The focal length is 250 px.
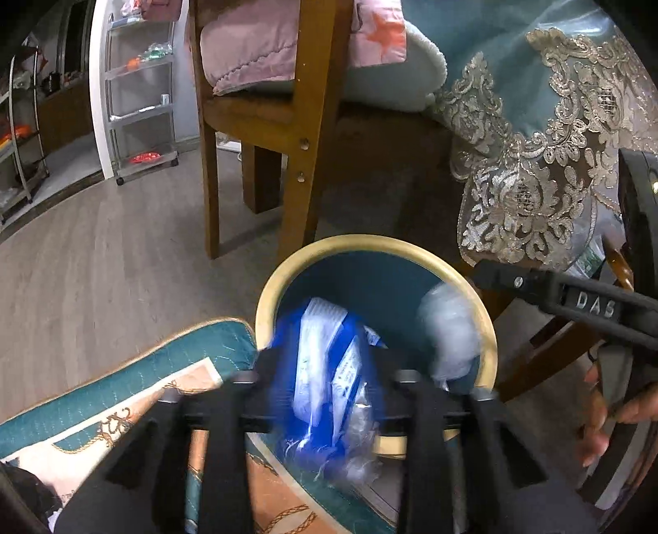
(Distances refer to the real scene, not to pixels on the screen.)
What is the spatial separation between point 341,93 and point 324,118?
3.1cm

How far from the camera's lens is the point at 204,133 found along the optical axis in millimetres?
419

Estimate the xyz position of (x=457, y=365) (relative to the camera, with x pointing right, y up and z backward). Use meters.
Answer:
(0.163, -0.119, -0.267)

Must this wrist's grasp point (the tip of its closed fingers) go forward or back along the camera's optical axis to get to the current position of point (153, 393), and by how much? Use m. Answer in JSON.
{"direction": "forward", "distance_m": 0.043}

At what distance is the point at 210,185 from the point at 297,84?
0.380m

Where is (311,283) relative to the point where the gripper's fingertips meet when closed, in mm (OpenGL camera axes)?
(-18, 17, -179)

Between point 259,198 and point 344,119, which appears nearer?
point 344,119

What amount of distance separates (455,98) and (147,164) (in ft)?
4.220

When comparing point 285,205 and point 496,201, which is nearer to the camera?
point 496,201

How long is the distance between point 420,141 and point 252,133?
0.245 metres

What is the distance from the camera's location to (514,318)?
0.623 metres

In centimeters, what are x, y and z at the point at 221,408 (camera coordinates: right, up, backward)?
(-3.4, -4.4, -6.7)

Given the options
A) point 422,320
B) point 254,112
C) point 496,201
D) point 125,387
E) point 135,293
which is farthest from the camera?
point 135,293

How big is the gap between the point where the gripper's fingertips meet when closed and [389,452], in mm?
116

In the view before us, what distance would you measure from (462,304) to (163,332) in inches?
22.27

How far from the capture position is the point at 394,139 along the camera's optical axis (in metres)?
0.298

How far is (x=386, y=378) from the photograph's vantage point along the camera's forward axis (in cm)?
8.8

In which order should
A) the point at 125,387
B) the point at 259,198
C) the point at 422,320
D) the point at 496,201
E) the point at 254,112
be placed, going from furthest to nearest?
the point at 259,198
the point at 422,320
the point at 254,112
the point at 496,201
the point at 125,387

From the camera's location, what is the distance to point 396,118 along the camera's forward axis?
285mm

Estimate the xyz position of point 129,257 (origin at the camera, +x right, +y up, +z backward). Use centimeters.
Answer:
(-58.6, 3.3, -58.7)

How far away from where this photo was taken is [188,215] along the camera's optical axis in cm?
75.7

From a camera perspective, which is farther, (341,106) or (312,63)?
(341,106)

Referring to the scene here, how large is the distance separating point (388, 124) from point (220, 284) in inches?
19.79

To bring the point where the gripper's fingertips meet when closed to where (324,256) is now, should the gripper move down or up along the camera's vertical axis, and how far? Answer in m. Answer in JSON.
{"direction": "up", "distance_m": 0.050}

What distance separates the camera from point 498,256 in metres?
0.259

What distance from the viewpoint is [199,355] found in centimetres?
21.2

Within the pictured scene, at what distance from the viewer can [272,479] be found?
14.6cm
